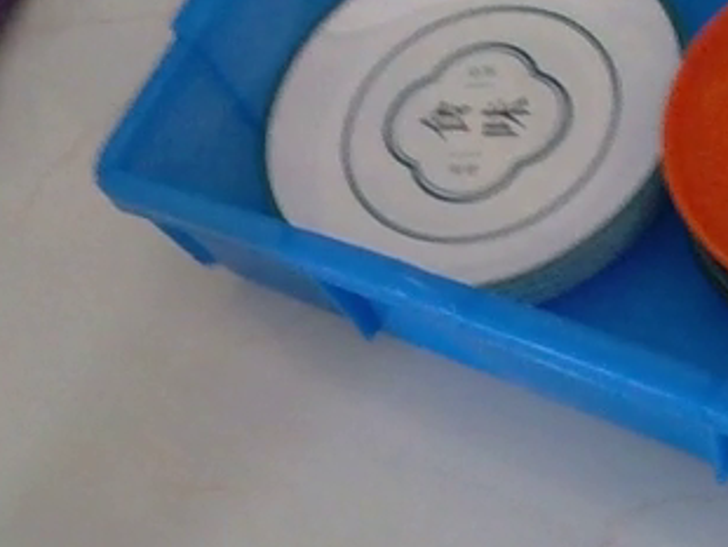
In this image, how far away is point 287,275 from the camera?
38.3 centimetres

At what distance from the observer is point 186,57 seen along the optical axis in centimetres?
39.1

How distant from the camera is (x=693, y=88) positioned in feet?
1.138

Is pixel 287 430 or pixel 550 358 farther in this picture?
pixel 287 430

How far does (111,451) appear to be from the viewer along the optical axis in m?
0.427

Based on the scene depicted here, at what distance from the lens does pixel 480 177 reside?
0.388 meters

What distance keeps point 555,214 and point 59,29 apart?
381 mm

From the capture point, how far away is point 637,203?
35.3cm

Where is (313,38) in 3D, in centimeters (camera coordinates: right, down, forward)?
(-2.4, -10.8, 44.1)

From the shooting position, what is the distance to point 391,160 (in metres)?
0.408

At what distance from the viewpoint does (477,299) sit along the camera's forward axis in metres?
0.283

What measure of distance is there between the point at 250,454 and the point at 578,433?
0.141 meters

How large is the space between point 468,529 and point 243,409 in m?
0.120

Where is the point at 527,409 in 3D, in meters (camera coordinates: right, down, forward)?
(0.064, 0.054, 0.363)

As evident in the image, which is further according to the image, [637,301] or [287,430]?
[287,430]

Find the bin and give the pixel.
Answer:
(557, 369)

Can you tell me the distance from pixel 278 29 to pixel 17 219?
0.207 m

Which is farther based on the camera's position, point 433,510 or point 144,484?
point 144,484
